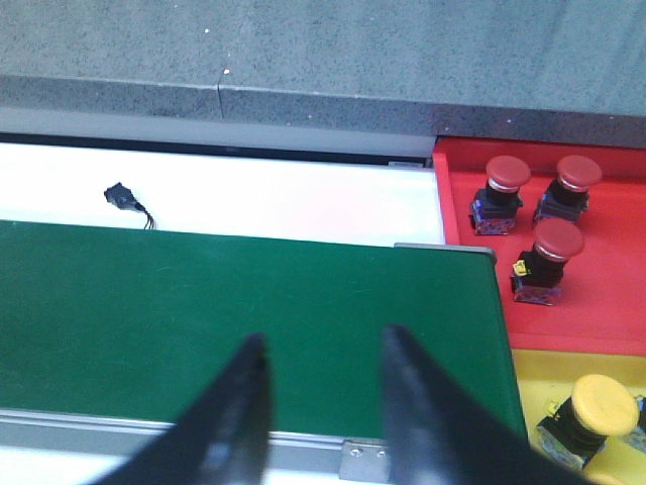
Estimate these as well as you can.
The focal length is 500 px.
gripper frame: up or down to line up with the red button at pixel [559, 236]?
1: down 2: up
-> 1
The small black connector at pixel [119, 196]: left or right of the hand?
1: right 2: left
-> 2
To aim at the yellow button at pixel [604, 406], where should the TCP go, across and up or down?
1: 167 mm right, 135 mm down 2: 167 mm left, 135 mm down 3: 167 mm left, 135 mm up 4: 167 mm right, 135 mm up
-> 1
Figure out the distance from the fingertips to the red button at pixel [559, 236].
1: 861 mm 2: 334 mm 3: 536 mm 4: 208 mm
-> 2
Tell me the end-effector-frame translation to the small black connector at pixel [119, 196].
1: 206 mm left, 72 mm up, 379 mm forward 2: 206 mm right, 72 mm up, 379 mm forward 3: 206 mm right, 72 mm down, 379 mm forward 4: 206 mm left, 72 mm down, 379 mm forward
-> 4
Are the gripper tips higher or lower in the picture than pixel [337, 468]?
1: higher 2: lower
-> 1
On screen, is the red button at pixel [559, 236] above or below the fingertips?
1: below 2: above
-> 2
